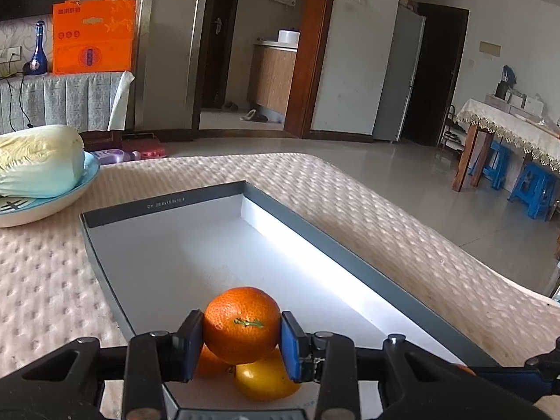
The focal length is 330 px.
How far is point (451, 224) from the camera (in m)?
1.717
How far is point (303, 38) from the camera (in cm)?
229.0
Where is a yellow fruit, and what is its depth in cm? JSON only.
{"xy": [263, 380], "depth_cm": 16.2}
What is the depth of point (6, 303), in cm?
20.8
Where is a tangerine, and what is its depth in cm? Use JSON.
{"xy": [241, 320], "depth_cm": 13.7}
